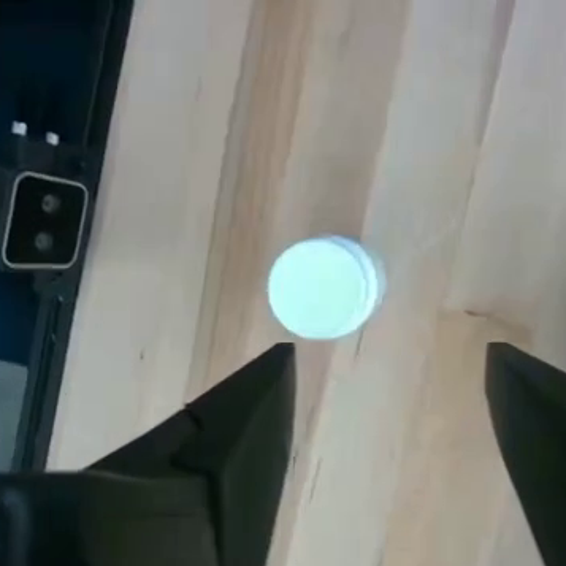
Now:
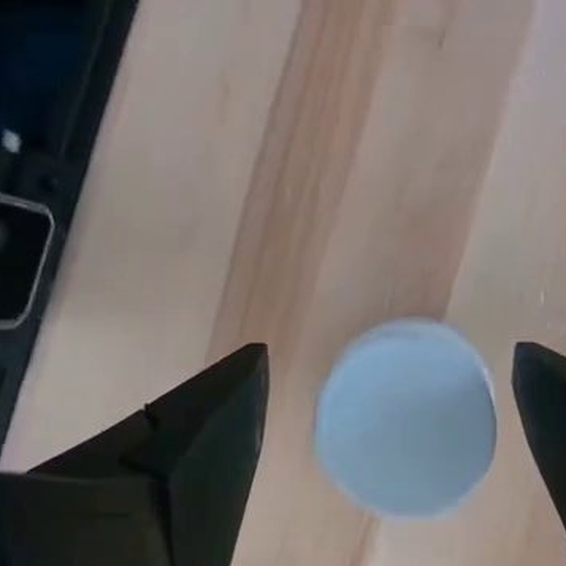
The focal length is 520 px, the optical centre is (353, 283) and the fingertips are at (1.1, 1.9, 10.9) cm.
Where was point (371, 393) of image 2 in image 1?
[303, 275]
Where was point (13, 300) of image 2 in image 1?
[67, 248]
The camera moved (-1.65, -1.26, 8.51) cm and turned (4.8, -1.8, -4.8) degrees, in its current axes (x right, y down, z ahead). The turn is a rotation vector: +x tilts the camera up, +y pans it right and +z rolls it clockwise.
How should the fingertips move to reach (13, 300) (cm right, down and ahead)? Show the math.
Match in image 1: (67, 248)
Lens distortion: small
Corrected for the turn = (67, 248) rotated by (-4.8, 1.8, 4.8) degrees = (91, 269)
Shift in x = 91 - 13 = 78 px
Pixels from centre = 91 - 353 = -262 px
Depth = (focal length * move right - pixels from centre * move ahead) / shift = (520 * (-1.65) - (-262) * 8.51) / 78 = (-858 - (-2229.62)) / 78 = 1371.62 / 78 = 17.6 cm
Right of the camera = (x - centre x) * depth / focal length = (13 - 353) * 17.6 / 520 = -11.5 cm
Down from the camera = (y - centre y) * depth / focal length = (300 - 283) * 17.6 / 520 = 0.6 cm
Offset = (right, down, depth) - fingertips = (-11.5, 0.6, 17.6) - (1.1, 1.9, 10.9) = (-12.6, -1.3, 6.7) cm
Is that point where the fingertips would close? no
